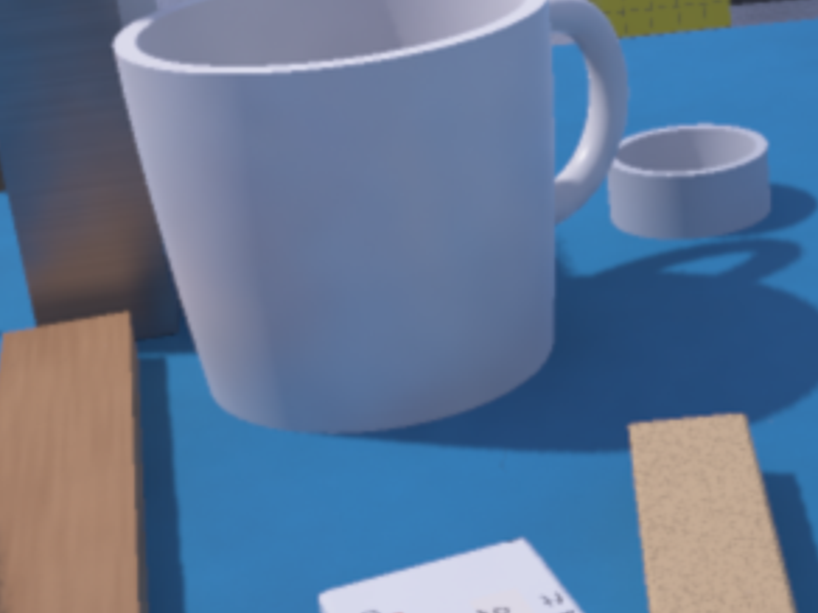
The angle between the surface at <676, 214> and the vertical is 0°.
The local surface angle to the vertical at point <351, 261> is 5°.
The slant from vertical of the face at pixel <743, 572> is 90°.
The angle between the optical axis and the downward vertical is 68°.
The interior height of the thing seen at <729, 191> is 1.3 centimeters.
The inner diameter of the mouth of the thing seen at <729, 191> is 3.9 centimeters.
